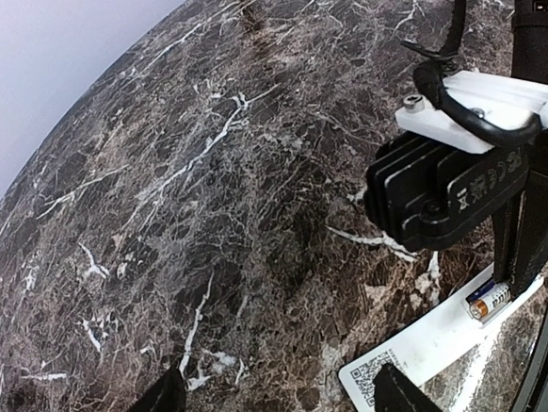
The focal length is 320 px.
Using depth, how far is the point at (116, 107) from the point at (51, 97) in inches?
About 7.5 in
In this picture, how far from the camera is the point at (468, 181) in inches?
About 2.8 in
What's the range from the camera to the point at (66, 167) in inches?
About 15.6 in
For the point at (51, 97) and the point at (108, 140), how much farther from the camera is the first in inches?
About 3.4 in
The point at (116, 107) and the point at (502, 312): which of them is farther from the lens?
The point at (116, 107)
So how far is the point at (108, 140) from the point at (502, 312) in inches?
About 18.1 in
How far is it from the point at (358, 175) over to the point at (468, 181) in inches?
About 7.5 in
